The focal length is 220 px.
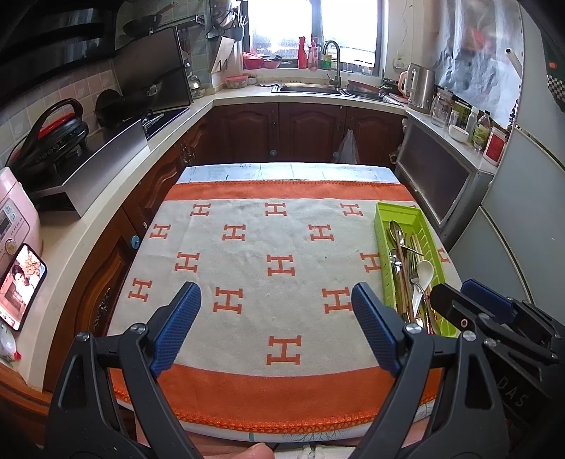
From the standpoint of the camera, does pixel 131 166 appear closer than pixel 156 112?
Yes

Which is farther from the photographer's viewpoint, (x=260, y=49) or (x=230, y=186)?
(x=260, y=49)

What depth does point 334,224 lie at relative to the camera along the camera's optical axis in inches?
17.53

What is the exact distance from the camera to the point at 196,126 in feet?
2.784

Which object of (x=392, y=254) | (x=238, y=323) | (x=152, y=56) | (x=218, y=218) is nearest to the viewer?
(x=238, y=323)

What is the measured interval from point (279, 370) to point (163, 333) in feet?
0.773

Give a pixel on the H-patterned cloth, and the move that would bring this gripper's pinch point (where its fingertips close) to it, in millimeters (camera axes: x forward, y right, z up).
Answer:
[254,247], offset (271, -40, -13)

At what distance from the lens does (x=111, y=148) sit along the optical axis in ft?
1.334

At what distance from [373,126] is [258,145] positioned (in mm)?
664

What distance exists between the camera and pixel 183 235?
42.3 centimetres

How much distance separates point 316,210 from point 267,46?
60.79 inches

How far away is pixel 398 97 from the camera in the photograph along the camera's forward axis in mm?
1115

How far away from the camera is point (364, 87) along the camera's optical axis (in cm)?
105.4

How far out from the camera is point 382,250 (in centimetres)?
36.4

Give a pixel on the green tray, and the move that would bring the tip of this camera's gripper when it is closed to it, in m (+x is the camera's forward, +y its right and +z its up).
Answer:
[395,211], offset (0.297, 0.262, 0.057)

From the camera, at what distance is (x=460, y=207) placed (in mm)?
619

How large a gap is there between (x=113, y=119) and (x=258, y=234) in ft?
2.573

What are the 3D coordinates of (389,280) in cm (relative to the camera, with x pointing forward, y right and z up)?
(30.0, 17.8, -9.3)

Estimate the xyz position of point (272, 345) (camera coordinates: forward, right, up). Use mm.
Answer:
(271, -6, -175)
